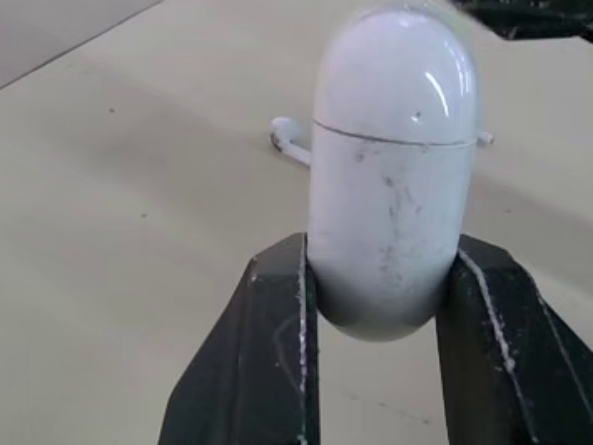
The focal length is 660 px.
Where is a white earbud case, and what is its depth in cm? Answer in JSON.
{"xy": [391, 171], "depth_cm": 7.9}
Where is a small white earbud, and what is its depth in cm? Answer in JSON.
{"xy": [288, 136], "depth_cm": 31.6}
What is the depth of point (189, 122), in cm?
30.4
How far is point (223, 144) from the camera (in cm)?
30.1
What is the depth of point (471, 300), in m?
0.08
